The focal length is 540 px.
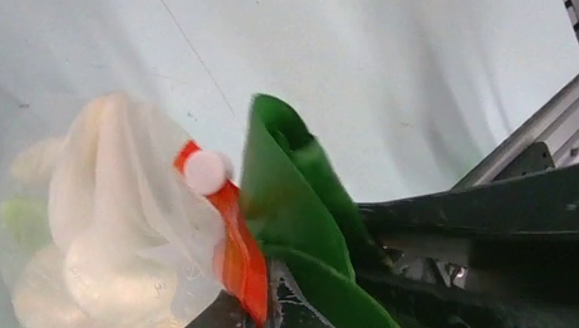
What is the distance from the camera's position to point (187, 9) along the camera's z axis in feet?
1.286

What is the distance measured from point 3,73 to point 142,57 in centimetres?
8.9

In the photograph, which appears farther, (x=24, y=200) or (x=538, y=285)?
(x=24, y=200)

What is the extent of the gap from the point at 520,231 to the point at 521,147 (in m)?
0.446

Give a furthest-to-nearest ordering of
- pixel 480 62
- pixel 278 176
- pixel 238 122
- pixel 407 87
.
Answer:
1. pixel 480 62
2. pixel 407 87
3. pixel 238 122
4. pixel 278 176

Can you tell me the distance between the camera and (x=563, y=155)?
0.607m

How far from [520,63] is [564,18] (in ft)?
0.319

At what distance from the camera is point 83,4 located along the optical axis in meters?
0.355

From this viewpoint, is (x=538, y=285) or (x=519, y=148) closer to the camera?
(x=538, y=285)

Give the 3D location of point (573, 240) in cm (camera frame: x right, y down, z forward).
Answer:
(7.8, 2.1, 15.0)

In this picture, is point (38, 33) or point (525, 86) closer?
point (38, 33)

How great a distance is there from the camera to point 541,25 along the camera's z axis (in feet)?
1.979

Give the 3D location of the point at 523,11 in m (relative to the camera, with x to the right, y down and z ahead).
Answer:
(0.245, -0.159, 0.587)

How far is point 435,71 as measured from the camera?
1.696 feet

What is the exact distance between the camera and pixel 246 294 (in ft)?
0.363

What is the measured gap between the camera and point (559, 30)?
2.030ft

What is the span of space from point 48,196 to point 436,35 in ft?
1.225

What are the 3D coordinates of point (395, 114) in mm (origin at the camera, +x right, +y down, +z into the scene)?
(93, -43, 489)

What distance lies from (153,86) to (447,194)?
251 millimetres

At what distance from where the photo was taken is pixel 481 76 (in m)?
0.550

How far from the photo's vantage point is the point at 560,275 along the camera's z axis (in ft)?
0.526

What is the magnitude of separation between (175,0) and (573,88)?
46.7 cm

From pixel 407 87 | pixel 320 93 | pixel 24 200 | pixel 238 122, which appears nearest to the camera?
pixel 24 200
